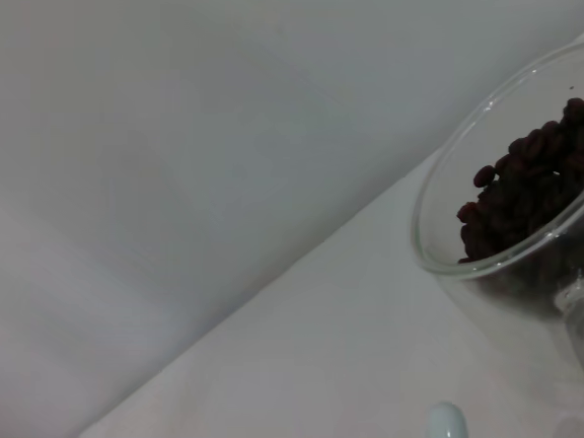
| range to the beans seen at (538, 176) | 206 mm |
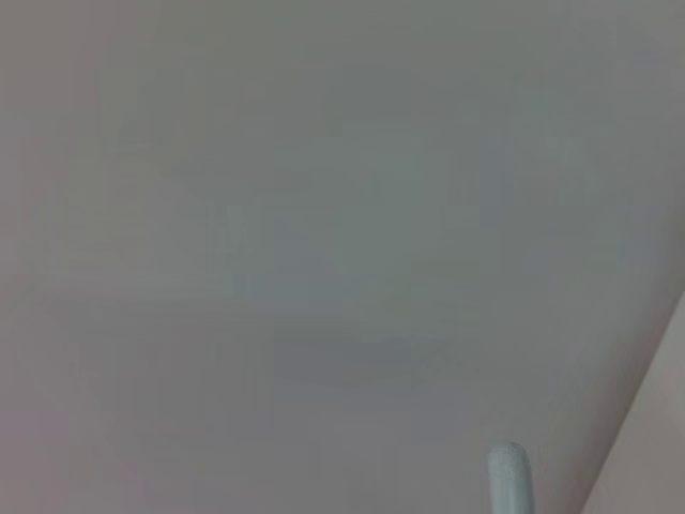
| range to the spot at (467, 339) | 417 mm |
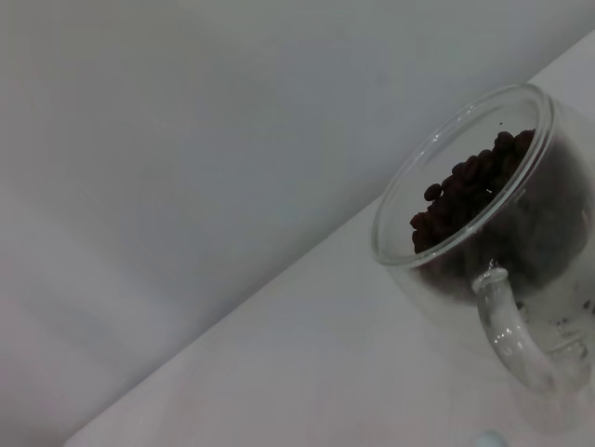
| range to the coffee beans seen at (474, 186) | 238 mm |
